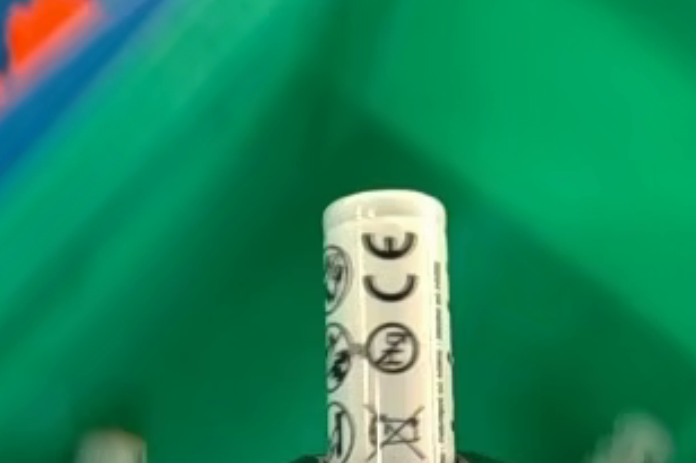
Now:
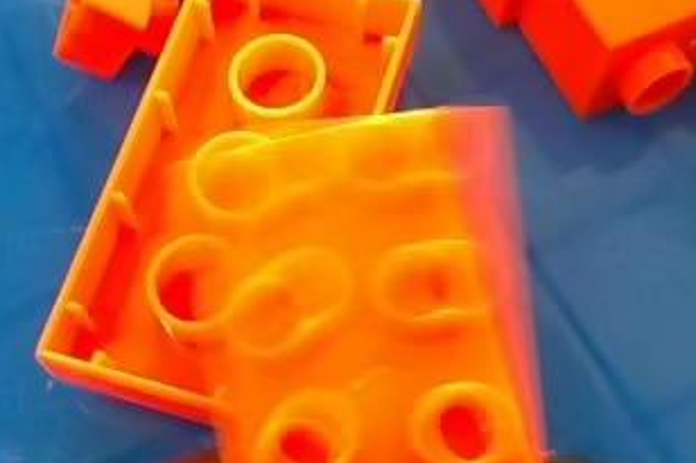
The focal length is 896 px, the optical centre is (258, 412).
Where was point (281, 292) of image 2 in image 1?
out of view
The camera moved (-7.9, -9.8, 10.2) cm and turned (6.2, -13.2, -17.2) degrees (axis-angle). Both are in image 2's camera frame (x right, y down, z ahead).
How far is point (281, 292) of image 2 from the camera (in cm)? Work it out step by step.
In image 1: out of view, so can't triangulate
Depth: about 9.5 cm
